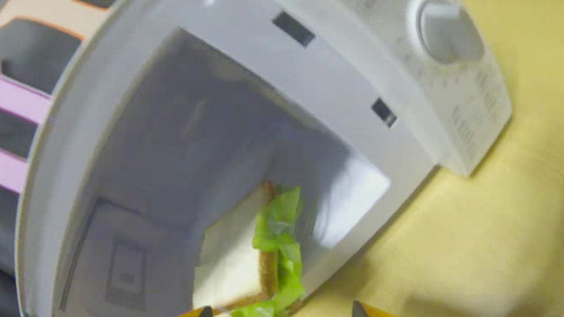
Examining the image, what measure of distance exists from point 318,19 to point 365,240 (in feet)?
0.588

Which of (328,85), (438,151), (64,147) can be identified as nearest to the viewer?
(64,147)

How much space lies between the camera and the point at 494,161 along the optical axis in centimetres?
16.7

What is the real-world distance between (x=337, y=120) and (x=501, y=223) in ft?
0.467

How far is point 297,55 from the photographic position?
123 mm

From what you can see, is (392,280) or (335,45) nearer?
(335,45)

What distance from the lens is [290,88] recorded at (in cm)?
13.1

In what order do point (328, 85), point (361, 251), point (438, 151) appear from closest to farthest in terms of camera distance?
point (328, 85) < point (438, 151) < point (361, 251)

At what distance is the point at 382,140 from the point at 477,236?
105 millimetres

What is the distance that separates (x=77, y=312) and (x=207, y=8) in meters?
0.259

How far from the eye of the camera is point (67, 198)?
109mm

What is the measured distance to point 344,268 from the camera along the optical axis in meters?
0.211

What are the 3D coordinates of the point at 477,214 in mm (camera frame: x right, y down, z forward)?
(144, 40, 157)

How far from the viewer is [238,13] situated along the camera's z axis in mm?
105

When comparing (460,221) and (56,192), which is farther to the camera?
(460,221)

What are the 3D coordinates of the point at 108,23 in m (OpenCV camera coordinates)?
(-0.072, -0.071, 0.084)

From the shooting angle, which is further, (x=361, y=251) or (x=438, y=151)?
(x=361, y=251)

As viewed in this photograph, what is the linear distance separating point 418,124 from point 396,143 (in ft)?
0.072

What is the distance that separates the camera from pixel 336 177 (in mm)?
218

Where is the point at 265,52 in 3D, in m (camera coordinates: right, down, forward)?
(-0.007, -0.057, 0.118)

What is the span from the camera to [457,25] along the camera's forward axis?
0.102 metres

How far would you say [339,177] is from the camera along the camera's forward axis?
8.49 inches

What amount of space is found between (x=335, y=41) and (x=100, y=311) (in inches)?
11.19
